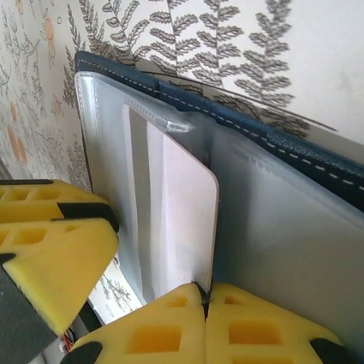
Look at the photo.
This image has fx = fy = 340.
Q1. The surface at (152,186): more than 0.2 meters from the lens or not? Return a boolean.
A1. False

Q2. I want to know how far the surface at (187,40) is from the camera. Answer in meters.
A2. About 0.092 meters

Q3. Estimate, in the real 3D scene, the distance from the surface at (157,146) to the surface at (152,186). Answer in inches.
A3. About 0.6 inches

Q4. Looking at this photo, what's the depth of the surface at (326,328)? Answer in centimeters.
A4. About 6.8 centimeters

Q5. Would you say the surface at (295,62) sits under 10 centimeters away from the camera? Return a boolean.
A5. True

